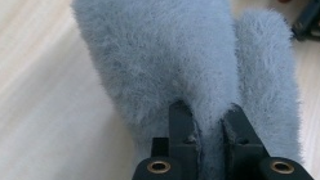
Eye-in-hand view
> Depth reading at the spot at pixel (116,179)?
roughly 194 mm
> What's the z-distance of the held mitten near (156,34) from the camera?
roughly 104 mm
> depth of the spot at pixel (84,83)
roughly 225 mm
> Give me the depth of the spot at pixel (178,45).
roughly 101 mm
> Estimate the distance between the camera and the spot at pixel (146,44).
roughly 105 mm
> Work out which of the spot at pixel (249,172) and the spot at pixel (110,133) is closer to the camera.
the spot at pixel (249,172)
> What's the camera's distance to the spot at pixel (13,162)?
roughly 191 mm
